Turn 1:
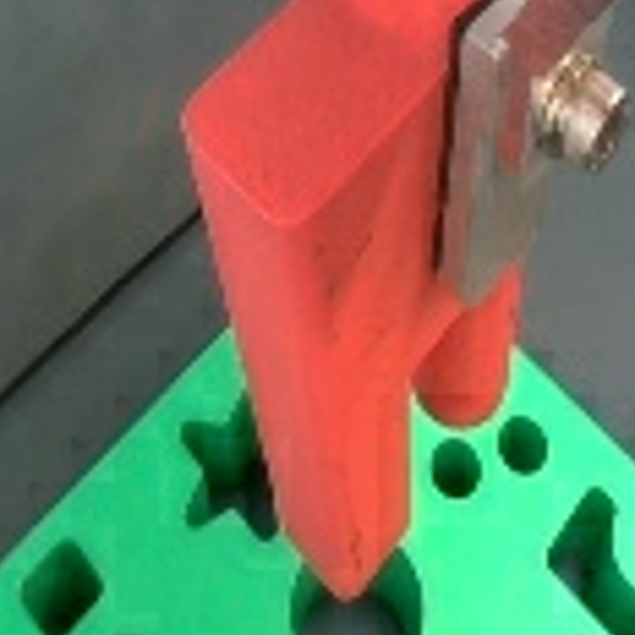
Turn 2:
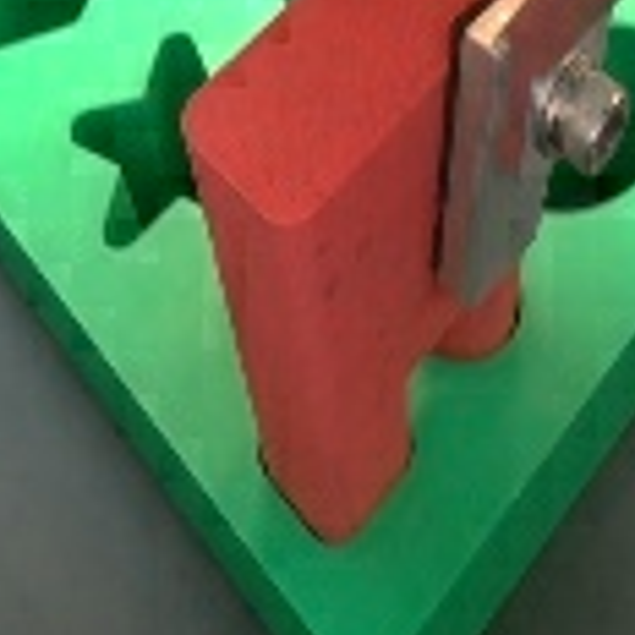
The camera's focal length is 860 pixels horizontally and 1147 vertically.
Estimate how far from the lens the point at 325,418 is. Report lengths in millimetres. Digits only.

140

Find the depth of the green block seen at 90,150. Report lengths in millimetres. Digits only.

238

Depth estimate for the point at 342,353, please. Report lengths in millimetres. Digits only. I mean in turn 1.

137

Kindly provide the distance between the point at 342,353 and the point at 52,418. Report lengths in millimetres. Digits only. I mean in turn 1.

326

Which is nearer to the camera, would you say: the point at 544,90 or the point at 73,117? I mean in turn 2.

point at 544,90

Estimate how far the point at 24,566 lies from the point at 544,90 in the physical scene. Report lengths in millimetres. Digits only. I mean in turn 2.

174

